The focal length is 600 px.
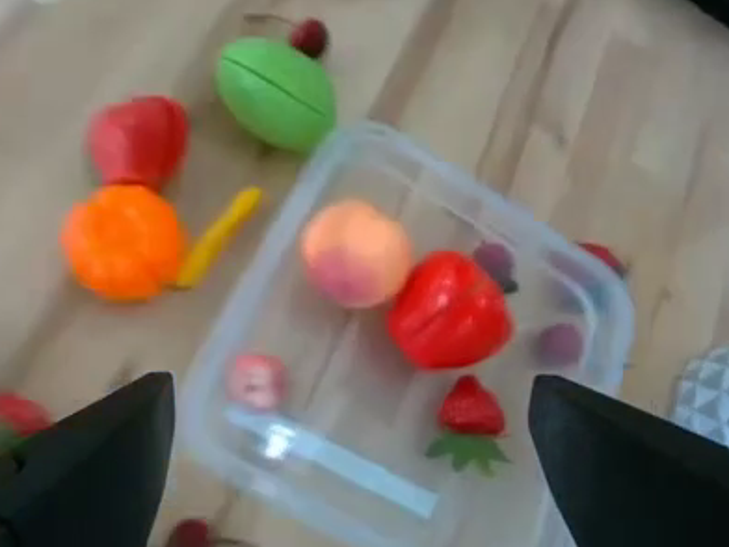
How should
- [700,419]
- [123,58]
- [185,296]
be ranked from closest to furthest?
[185,296] < [123,58] < [700,419]

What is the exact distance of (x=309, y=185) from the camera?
0.837ft

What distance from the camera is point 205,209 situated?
0.31 m

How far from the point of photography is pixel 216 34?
346 millimetres

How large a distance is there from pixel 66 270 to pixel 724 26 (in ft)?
1.79

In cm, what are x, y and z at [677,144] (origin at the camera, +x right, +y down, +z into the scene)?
(22.5, -9.3, 46.3)

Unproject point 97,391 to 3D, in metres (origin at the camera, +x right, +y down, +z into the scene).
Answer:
(-0.120, 0.053, 0.258)

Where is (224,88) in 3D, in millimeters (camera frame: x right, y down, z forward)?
(-72, -94, 304)

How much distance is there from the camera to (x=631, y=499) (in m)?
0.08

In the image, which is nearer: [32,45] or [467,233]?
[32,45]

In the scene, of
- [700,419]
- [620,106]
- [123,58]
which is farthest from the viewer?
[620,106]

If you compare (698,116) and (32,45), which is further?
(698,116)

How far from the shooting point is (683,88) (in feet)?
1.60

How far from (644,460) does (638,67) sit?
0.46 m

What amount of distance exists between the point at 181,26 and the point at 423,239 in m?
0.18

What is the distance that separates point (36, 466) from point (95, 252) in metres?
0.20

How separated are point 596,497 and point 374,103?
0.32 metres

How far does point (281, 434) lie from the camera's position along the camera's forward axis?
28.4cm

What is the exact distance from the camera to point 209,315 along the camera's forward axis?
0.29m

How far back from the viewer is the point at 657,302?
1.324ft

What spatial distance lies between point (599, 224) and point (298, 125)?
8.46 inches

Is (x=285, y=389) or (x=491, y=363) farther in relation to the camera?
(x=491, y=363)

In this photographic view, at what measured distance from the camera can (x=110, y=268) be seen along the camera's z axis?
0.809 ft
